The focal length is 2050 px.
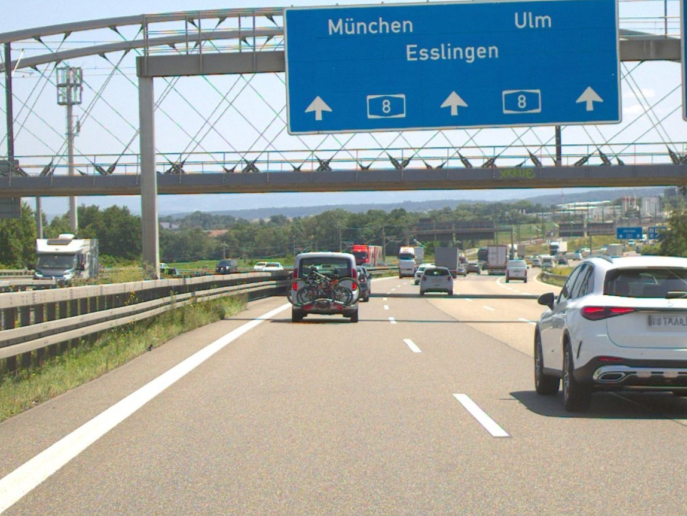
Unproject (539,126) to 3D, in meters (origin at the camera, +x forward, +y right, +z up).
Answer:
(56.73, 5.42, 3.62)

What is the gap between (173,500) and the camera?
13.5 metres

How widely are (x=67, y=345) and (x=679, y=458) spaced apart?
11.8 metres

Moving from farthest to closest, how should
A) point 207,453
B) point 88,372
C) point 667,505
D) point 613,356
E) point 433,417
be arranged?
point 88,372
point 433,417
point 613,356
point 207,453
point 667,505

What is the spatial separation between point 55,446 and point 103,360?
12.4 m

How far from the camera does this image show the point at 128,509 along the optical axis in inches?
509

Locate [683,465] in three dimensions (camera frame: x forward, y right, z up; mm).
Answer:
(16311, 2714, -1643)

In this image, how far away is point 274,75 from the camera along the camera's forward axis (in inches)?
2277

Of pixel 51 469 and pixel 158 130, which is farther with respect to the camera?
pixel 158 130

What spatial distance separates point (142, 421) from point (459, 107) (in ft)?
123

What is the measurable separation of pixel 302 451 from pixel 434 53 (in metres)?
40.5

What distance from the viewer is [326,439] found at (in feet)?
60.2

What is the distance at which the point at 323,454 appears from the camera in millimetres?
16813

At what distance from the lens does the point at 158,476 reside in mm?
14972

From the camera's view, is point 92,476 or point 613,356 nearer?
point 92,476

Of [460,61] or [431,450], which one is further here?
[460,61]

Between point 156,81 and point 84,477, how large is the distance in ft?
140

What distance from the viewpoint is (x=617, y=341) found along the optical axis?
19.5 metres

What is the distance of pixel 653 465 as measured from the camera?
16.2m

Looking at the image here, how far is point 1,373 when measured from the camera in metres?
23.7

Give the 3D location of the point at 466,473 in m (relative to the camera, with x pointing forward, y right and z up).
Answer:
(15.36, 0.93, -1.60)

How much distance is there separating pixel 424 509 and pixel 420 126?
1731 inches

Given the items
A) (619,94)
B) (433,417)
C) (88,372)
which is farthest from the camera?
(619,94)
